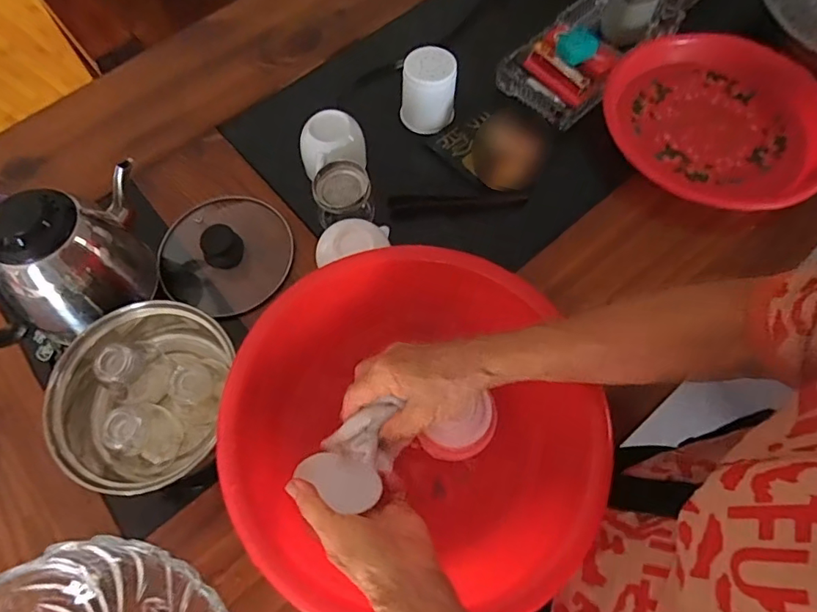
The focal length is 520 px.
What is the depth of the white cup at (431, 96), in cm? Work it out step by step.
Endpoints: (431, 46), (425, 136)
True size ~ 11.3 cm
Size in the image = sqrt((431 - 425)**2 + (136 - 46)**2) = 90 px
Distance from the camera = focal length * true size / size in the image = 520 * 11.3 / 90 = 65.3 cm
